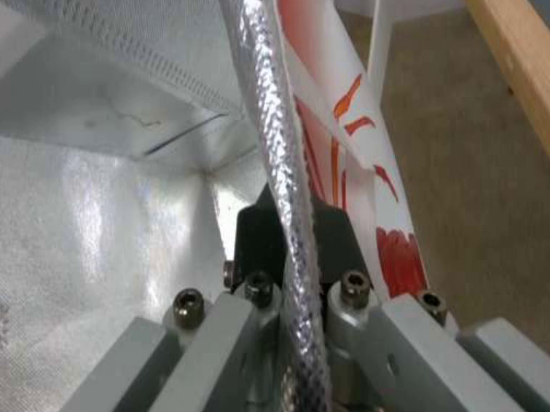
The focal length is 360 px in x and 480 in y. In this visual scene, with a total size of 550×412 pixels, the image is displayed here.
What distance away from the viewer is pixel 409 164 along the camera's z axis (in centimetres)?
113.3

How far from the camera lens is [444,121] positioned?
3.886 feet

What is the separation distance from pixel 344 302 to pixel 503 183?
3.776ft

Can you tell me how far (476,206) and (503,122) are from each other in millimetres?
270

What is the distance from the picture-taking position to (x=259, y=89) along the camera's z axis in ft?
0.326

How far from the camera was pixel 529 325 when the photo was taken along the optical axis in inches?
34.60

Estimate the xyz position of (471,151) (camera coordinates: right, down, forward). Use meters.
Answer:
(0.605, -0.128, 1.117)

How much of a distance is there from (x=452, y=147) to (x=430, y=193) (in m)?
0.157

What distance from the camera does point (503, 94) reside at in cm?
118.6

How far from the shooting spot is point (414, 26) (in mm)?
1406

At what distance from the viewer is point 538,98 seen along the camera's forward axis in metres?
0.281

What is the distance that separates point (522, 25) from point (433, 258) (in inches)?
29.01

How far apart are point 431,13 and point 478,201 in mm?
688

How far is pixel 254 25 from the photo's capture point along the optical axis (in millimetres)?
100

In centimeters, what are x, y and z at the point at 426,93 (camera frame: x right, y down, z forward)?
(52.4, -29.4, 124.6)

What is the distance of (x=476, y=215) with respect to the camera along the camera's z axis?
102.5 cm

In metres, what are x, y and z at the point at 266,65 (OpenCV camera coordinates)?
(-0.002, -0.030, 0.099)
